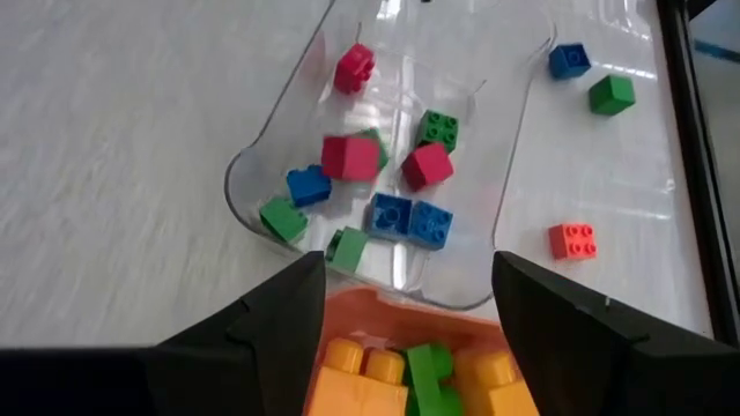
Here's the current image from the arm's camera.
How much do the fingers need to go left or right to get in line with the blue brick at (309, 184) (centimeters)?
=> left: 5.8 cm
How far is the green cube at (613, 91) in front of your fingers, counting only the direction they point (centimeters)?
=> about 31.3 cm
The green cube at (613, 91), left of the hand or right of it?
=> right
How far do the fingertips need to slide left or right to match up with the small green block at (283, 220) (centimeters)?
=> left: 7.5 cm
To aim at the green cube at (613, 91), must I shift up or down in what my camera sees?
=> up
